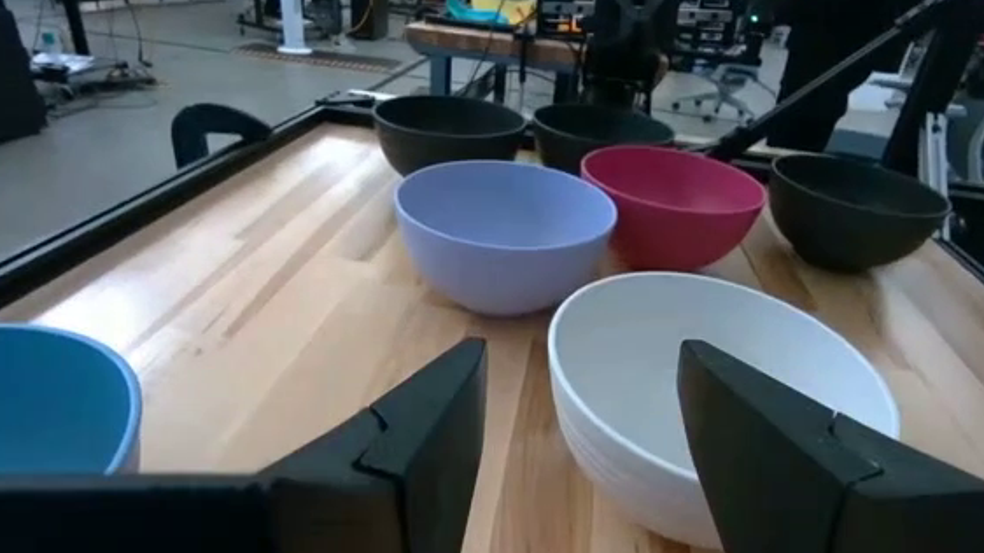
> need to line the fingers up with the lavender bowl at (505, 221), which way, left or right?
Left.
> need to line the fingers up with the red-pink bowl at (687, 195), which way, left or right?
Right.
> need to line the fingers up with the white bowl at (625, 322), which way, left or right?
Right.
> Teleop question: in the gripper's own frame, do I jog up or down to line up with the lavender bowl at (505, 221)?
Down.
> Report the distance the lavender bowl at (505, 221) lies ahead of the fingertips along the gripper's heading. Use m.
0.344 meters.
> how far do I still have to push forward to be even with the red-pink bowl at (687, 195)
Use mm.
426 millimeters.
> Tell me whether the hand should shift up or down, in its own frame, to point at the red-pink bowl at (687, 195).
Down.
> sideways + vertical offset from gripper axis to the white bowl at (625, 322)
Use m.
Right 0.036 meters, down 0.080 meters.
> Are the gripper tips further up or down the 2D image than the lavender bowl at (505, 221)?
Down.
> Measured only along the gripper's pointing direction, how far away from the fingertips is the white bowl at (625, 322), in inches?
7.5 inches.
